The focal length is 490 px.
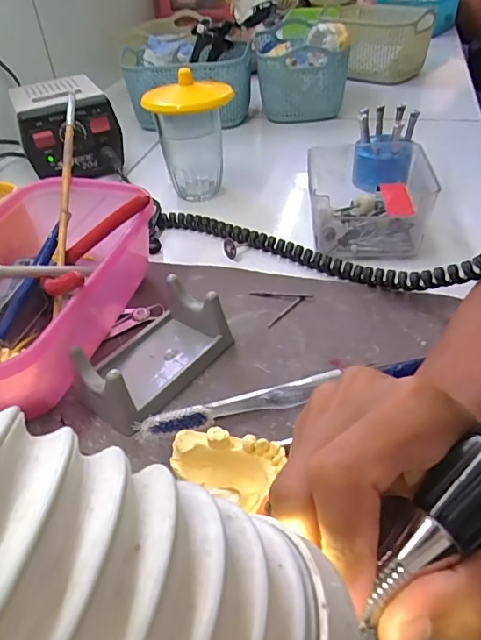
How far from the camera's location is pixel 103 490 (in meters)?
0.091

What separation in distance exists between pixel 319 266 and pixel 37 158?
0.330 m

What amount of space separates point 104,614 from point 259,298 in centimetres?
29.9

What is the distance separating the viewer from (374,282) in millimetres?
367

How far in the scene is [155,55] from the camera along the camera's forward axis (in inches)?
25.65

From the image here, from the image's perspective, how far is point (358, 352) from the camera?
321 millimetres

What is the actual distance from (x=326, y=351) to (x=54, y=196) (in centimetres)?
25.0

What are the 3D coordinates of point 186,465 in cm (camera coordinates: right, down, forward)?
(-2.6, 7.0, 23.9)

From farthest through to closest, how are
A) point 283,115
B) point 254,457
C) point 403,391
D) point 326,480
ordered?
point 283,115
point 254,457
point 403,391
point 326,480

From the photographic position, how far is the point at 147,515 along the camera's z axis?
0.311 feet

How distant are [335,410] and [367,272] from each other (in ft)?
0.705

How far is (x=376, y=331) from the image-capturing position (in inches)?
13.19

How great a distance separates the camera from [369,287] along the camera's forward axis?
0.369 metres

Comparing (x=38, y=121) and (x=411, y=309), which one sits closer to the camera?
(x=411, y=309)

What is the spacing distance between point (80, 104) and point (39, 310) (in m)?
0.268

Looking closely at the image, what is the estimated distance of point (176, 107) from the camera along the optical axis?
17.01 inches

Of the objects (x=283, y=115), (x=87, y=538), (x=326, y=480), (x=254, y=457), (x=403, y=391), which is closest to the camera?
(x=87, y=538)

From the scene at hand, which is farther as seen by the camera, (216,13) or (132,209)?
(216,13)

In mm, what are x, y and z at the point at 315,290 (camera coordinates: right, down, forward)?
(57, -22, 374)

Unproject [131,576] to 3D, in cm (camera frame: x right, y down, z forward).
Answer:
(-1.9, 4.5, 8.6)

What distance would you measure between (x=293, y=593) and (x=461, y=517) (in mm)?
69

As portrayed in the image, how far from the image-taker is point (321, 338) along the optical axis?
334mm

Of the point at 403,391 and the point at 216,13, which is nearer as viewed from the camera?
the point at 403,391
